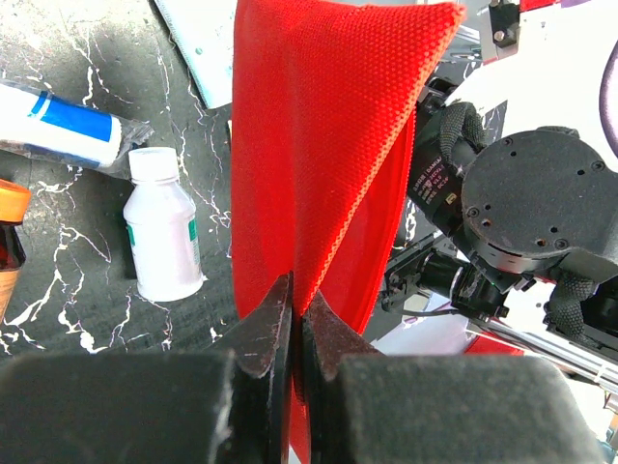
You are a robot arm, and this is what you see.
From where this photo was taken, how far away is the cloth seen at (x=329, y=144)? Measure in metres. Reply in plain English.
Answer: The cloth seen at (x=329, y=144) has a depth from the camera of 0.093 m.
From where this photo was taken, how far away is the white bottle seen at (x=165, y=237)? Measure in metres. Reply in plain English.
Answer: The white bottle seen at (x=165, y=237) has a depth from the camera of 0.243 m.
From where this photo was taken, how far away is the tube seen at (x=57, y=120)? Measure in metres. Reply in plain English.
Answer: The tube seen at (x=57, y=120) has a depth from the camera of 0.193 m.
From where this photo was taken, how far away is pixel (x=482, y=298)? Measure in metres. Reply in plain English.
Answer: Pixel (x=482, y=298) has a depth from the camera of 0.493 m.
From where this photo was taken, how far away is pixel (x=443, y=266)? Measure in metres. Reply in plain English.
Answer: Pixel (x=443, y=266) has a depth from the camera of 0.560 m.
